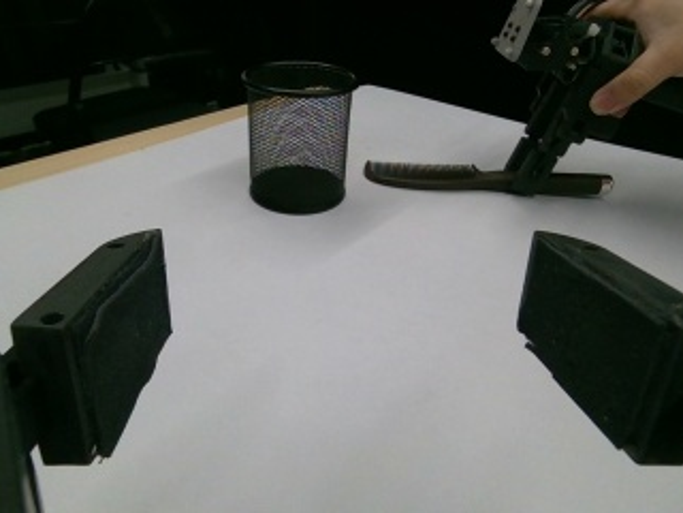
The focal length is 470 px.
**What length does the cup have (metres)? Leave out the unit.**
0.127

**Tell me the width of the cup in the real world. Use metres. Leave out the unit.**
0.076

**Of the cup and the comb, which sits deeper in the scene?**
comb

